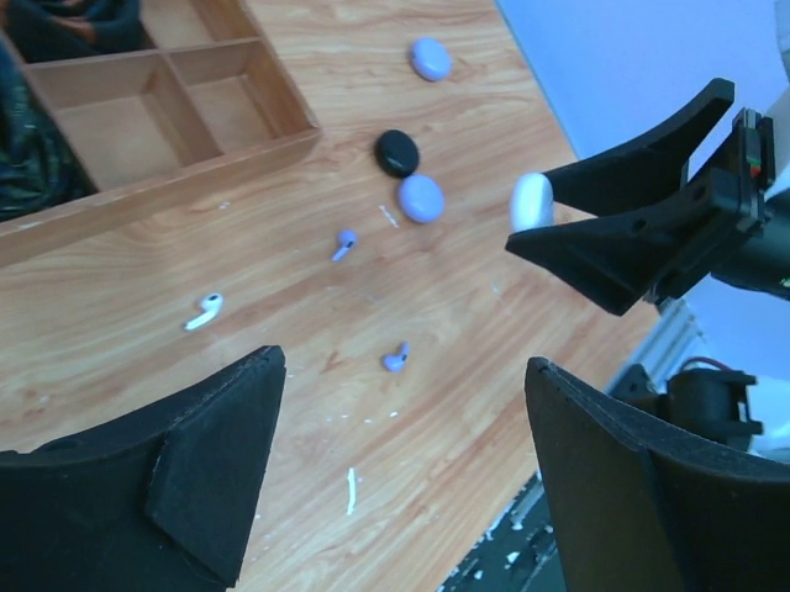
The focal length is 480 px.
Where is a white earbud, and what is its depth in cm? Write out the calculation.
Position in the image: (209, 312)
Endpoints: (193, 330), (219, 294)
Size in pixels = sqrt((219 - 193)^2 + (330 - 294)^2) = 44 px
Physical size ≈ 3.1 cm
Depth = focal length * physical size / size in pixels = 480 * 3.1 / 44 = 33.8 cm
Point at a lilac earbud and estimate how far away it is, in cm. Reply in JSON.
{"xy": [395, 358], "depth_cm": 41.4}
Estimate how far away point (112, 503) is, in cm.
6.4
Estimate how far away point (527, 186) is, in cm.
30.0
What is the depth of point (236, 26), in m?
0.389
